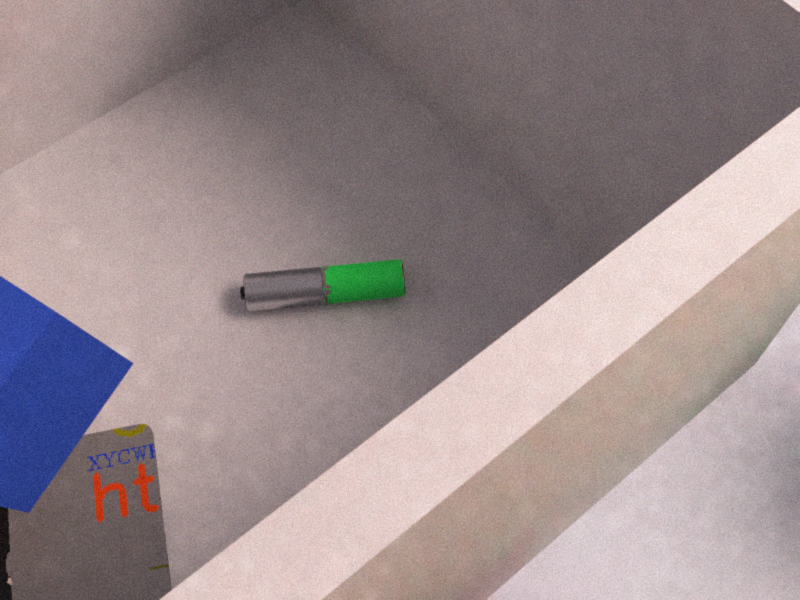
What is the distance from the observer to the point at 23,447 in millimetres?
194

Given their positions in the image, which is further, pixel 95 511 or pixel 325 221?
pixel 325 221

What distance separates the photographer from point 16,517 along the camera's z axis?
0.255 metres

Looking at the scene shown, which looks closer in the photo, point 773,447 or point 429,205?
point 773,447

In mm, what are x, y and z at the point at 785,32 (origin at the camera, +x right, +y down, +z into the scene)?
(71, -50, 189)

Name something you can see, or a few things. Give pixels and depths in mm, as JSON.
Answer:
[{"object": "battery", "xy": [323, 285], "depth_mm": 279}]

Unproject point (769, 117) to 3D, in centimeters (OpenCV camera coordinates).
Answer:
(7.4, -3.7, 20.5)

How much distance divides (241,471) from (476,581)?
0.246 feet

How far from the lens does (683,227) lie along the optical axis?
0.528 ft

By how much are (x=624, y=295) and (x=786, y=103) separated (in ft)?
0.234

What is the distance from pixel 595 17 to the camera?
9.07 inches

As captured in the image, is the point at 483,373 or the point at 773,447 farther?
the point at 773,447

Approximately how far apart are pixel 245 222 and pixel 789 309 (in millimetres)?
152

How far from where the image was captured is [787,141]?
17.0cm

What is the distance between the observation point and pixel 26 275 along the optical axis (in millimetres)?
290

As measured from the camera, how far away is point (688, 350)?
0.189 meters

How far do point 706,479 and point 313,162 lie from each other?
14.6cm

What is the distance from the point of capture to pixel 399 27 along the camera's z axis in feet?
1.003
